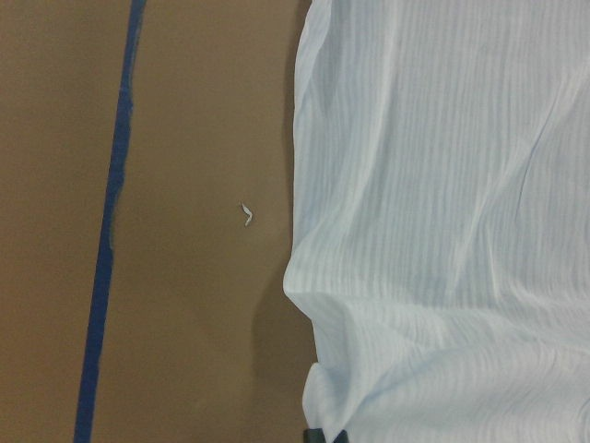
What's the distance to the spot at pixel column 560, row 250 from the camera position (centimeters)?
26 centimeters
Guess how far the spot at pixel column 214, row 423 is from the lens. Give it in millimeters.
256 millimeters
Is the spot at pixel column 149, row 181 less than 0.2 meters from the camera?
No
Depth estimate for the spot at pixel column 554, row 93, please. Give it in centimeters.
26 centimeters
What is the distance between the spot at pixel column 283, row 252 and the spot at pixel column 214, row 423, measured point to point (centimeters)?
11 centimeters
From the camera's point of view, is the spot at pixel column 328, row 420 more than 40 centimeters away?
No
